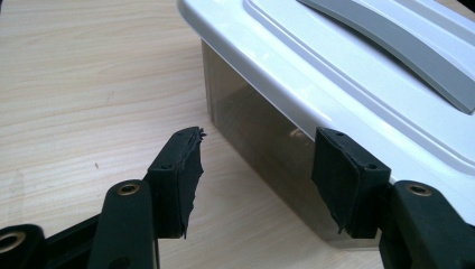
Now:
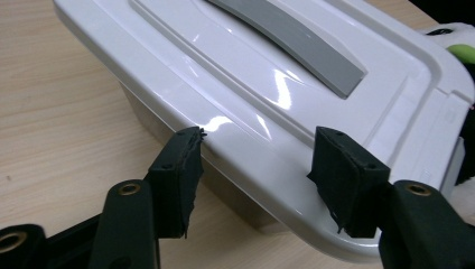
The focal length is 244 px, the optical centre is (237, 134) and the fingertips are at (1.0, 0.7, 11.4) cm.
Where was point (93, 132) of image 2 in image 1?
[169, 130]
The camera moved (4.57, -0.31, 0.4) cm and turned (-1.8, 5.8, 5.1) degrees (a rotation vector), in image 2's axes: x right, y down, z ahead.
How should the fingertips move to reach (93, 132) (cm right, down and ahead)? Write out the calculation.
Match in image 1: (169, 130)
Lens distortion: small
With the camera's turn undone = (169, 130) rotated by (1.8, -5.8, -5.1) degrees = (141, 129)
Shift in x = 141 - 93 = 48 px
Pixels from centre = 141 - 237 = -96 px
Depth = (focal length · move right - pixels from centre · move ahead) / shift = (244 · 4.57 - (-96) · 0.4) / 48 = (1115.08 - (-38.4)) / 48 = 1153.48 / 48 = 24.0 cm
Right of the camera = (x - centre x) · depth / focal length = (93 - 237) · 24.0 / 244 = -14.2 cm
Down from the camera = (y - centre y) · depth / focal length = (132 - 134) · 24.0 / 244 = -0.2 cm
From the fingertips = (right, down, depth) - fingertips = (-14.2, -0.2, 24.0) - (1.0, 0.7, 11.4) = (-15.2, -0.9, 12.6) cm
Between the fingers? no
